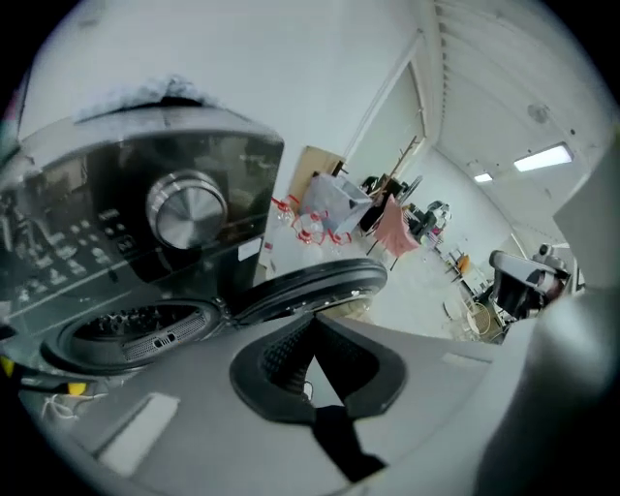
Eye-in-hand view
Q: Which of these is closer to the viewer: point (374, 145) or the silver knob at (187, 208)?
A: The silver knob at (187, 208).
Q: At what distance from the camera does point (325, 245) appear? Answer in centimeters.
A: 105.6 centimeters.
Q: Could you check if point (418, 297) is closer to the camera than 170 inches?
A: Yep.
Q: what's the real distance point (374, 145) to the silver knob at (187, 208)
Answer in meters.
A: 2.622 meters.
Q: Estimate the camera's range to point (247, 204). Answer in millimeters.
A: 152 millimeters.
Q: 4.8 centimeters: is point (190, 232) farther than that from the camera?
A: Yep.
